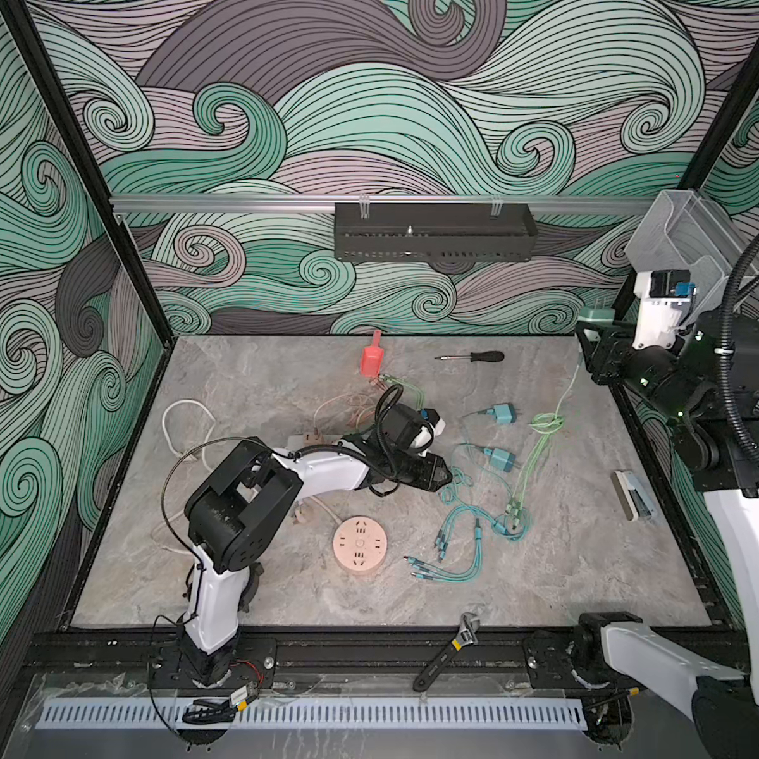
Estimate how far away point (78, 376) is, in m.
0.90
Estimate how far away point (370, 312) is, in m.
1.21
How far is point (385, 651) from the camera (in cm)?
76.6
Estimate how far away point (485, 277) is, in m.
1.15
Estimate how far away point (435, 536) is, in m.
0.89
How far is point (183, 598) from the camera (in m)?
0.82
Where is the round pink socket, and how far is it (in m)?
(360, 545), 0.855 m
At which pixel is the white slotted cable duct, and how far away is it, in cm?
(553, 713), 71.3 cm
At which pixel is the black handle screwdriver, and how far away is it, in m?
(475, 356), 1.182 m
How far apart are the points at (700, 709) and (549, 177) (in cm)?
88.7
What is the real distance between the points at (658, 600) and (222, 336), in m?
1.12
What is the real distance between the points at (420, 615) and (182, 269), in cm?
92.0
